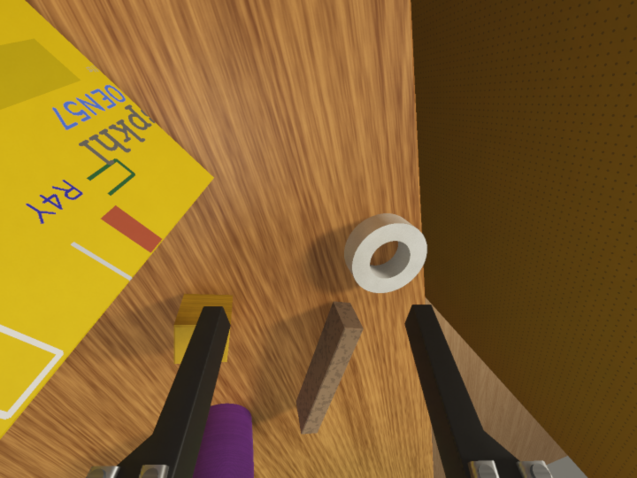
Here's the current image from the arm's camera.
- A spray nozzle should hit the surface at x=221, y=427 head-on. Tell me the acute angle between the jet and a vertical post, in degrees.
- 88 deg.
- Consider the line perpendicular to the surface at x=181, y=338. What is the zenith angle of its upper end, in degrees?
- 0 deg.
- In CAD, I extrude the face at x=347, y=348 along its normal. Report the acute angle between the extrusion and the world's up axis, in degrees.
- 0 deg.
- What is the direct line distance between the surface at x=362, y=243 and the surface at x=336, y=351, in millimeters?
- 88 mm.
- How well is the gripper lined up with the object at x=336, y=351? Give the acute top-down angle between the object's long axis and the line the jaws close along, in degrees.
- 73 deg.
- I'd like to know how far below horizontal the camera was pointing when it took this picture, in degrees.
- 60 deg.
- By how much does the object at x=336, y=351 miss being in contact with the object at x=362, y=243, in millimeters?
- 25 mm.
